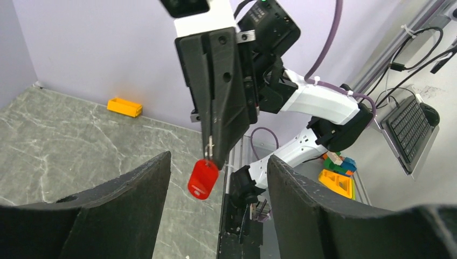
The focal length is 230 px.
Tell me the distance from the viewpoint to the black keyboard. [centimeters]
66.2 cm

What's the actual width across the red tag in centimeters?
2.1 cm

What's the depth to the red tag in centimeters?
19.2 cm

